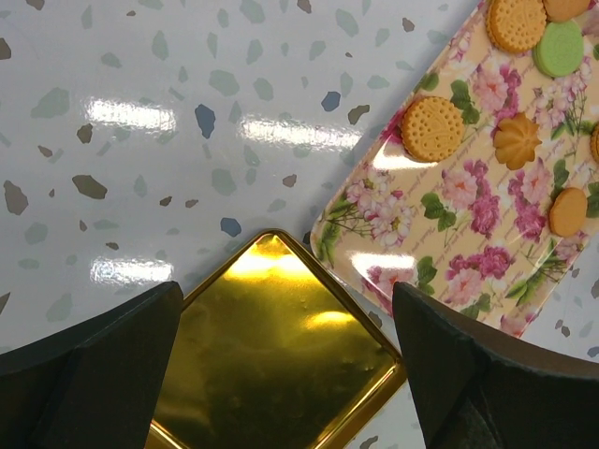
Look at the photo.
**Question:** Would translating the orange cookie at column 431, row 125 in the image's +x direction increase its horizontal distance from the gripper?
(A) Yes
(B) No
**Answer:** A

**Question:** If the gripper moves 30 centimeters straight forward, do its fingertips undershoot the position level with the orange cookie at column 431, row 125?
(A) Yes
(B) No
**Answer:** B

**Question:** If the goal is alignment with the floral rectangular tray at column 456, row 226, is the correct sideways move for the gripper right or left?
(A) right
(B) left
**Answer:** A

